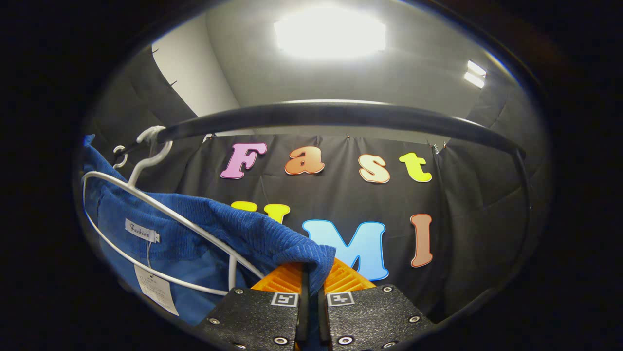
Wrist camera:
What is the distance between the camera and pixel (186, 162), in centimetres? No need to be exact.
around 85 centimetres

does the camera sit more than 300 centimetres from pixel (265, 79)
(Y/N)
N

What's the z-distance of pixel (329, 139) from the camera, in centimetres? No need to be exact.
around 102 centimetres

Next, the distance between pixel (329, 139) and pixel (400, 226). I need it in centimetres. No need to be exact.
around 75 centimetres

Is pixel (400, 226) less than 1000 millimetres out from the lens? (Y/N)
Y

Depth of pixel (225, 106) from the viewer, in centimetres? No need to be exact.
around 166 centimetres

